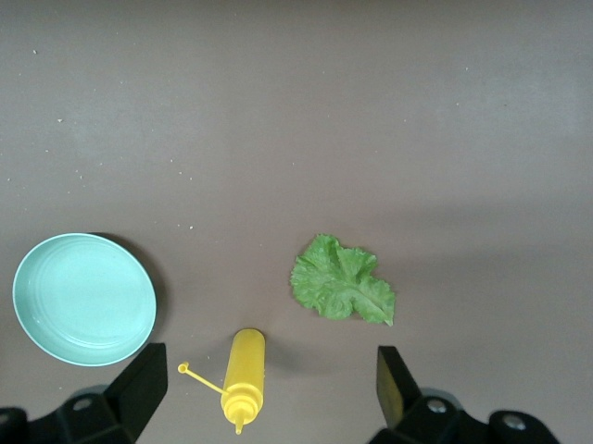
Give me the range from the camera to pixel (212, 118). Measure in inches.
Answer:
about 19 in
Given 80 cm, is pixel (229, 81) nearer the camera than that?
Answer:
yes
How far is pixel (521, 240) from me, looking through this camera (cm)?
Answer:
about 52 cm
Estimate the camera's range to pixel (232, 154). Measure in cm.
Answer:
about 49 cm
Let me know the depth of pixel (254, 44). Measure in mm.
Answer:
about 464 mm
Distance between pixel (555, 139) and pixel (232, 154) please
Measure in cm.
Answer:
about 44 cm
